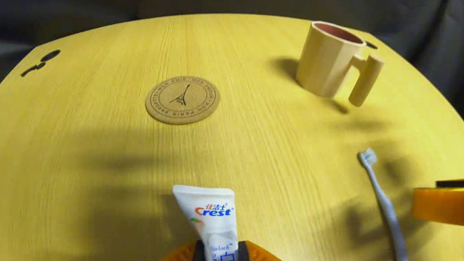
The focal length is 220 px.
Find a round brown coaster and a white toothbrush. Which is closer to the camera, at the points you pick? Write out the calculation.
Round brown coaster: pixel (183, 97), depth ≈ 25.6 cm
White toothbrush: pixel (367, 156), depth ≈ 21.6 cm
Comparison: 21.6 < 25.6
Closer: white toothbrush
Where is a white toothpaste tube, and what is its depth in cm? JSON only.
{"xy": [204, 202], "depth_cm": 13.4}
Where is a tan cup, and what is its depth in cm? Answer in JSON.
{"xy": [334, 46], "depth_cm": 20.4}
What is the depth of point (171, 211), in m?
0.178
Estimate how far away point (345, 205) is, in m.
0.186
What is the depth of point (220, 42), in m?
0.351
